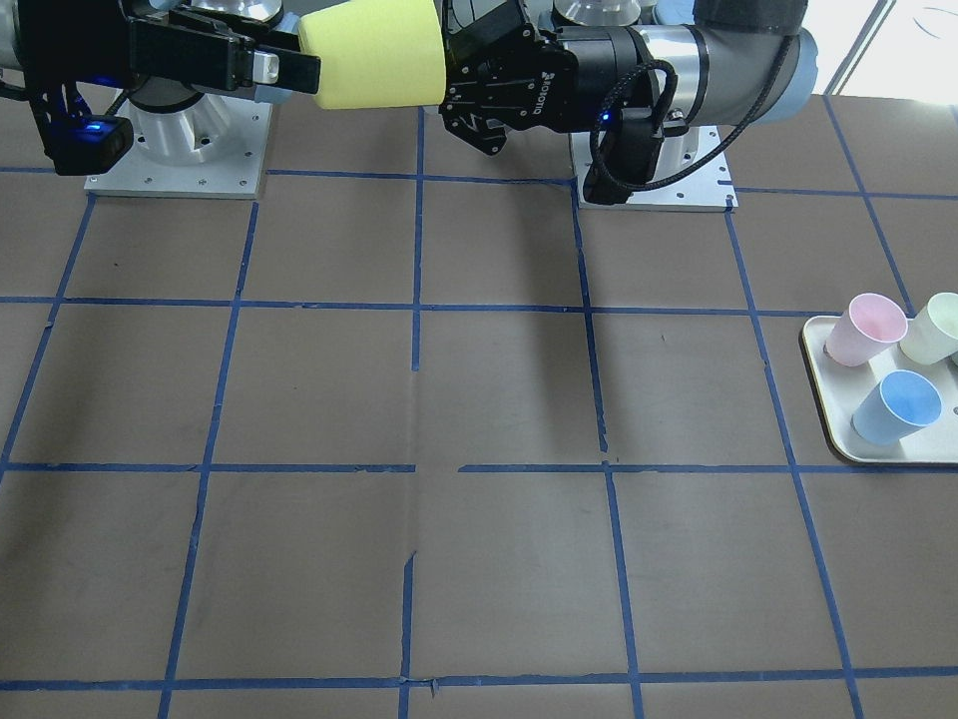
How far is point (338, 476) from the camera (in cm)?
84.0
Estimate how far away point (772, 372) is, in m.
0.942
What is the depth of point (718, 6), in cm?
51.1
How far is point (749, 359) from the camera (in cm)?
95.1
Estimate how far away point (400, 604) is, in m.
0.772
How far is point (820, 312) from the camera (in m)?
0.985
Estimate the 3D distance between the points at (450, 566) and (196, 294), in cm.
51.1
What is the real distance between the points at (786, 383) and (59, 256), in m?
1.026
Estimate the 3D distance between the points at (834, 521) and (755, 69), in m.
0.567
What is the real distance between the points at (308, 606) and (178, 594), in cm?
14.5
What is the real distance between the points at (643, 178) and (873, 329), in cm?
60.8
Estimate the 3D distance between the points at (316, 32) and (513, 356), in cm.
55.7
